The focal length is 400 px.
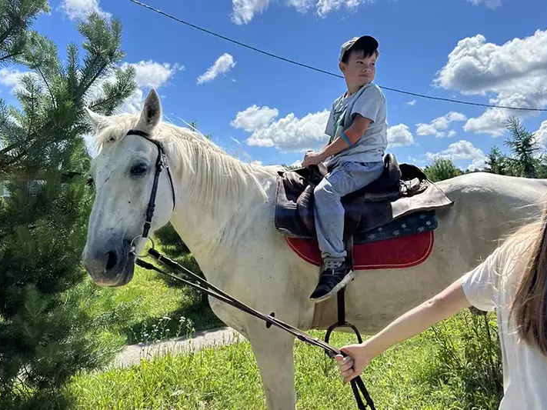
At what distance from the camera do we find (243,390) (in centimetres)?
374

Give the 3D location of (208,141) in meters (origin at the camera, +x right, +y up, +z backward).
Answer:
(-0.41, 0.40, -2.51)

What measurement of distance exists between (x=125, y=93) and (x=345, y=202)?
210 cm

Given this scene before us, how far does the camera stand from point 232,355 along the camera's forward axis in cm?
462

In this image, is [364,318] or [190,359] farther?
[190,359]

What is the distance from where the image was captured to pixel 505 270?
3.81 feet

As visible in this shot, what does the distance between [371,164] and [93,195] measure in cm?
208

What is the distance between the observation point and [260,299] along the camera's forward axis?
2.24 m

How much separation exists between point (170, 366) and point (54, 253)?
1.94 m

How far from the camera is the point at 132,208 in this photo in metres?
1.91

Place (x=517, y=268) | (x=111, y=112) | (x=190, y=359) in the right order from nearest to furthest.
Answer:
(x=517, y=268) → (x=111, y=112) → (x=190, y=359)

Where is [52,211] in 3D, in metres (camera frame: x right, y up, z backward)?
(-1.58, -0.05, -2.83)

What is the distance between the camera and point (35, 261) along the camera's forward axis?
2.78 m

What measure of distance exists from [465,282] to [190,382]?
10.9 ft

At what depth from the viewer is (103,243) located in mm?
1795

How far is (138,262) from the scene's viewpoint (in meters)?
1.92

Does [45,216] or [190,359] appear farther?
[190,359]

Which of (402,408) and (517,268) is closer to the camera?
(517,268)

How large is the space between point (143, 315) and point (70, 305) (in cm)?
73

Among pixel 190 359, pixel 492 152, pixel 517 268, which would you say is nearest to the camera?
pixel 517 268

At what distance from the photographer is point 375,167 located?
2.50 meters

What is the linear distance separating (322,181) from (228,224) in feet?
2.02

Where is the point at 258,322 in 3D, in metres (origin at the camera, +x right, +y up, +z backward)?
(-0.09, -0.65, -2.23)
